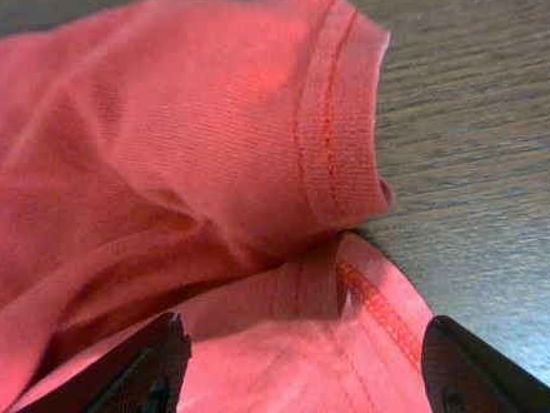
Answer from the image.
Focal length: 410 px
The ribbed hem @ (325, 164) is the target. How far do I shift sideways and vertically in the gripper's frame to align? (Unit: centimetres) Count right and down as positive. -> [0.6, -3.2]
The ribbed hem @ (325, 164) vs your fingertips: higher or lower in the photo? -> higher
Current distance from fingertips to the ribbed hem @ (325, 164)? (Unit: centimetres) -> 4.3
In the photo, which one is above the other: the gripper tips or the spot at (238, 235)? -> the spot at (238, 235)
